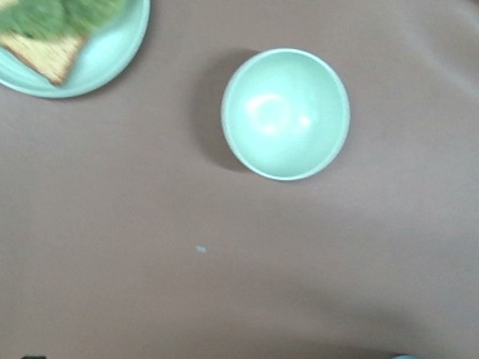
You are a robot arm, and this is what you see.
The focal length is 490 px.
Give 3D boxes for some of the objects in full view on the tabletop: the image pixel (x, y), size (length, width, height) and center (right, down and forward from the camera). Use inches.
mint green bowl: [286, 115]; [5.4, 5.3, 1.7]; [1.9, -2.8, 21.5] in

